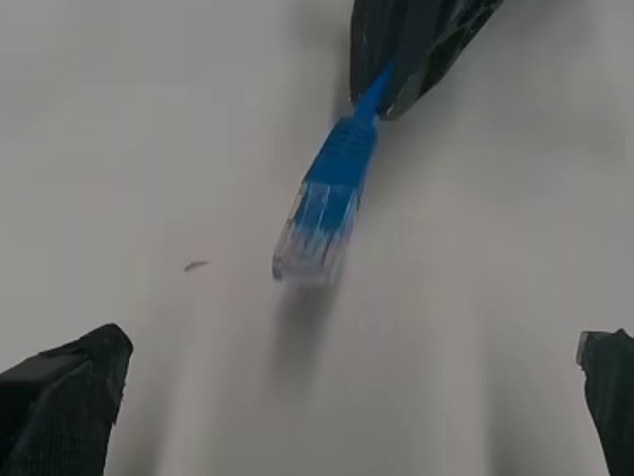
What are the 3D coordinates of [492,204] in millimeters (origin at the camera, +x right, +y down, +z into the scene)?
(47, -9, 183)

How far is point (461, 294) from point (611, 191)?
0.053 m

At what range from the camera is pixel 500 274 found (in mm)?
169

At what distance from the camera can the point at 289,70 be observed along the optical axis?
22.7 cm

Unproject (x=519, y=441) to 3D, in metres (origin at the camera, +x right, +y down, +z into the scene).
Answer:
(0.043, 0.044, 0.142)

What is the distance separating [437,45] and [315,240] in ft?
0.183

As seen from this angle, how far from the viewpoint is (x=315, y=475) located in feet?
0.460

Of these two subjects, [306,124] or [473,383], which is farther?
[306,124]

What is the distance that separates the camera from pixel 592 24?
0.229 meters

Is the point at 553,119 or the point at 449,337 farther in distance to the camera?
the point at 553,119

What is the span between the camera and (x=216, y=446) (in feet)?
0.479

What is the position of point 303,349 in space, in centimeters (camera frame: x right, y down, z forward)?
(-0.3, 2.7, 16.0)

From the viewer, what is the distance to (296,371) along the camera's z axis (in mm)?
157

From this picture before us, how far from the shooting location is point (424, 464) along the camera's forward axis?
140mm

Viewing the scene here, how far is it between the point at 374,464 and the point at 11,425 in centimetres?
9.0

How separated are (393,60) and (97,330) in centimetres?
9.1

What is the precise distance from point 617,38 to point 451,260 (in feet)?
0.352

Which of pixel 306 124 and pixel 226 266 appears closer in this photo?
pixel 226 266

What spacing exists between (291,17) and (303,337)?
132mm

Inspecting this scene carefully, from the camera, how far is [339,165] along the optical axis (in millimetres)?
141

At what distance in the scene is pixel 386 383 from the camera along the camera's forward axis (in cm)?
15.3

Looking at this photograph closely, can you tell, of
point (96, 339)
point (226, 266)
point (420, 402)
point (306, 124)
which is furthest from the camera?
point (306, 124)

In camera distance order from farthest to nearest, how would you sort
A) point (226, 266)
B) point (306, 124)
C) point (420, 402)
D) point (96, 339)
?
point (306, 124) > point (226, 266) > point (420, 402) > point (96, 339)
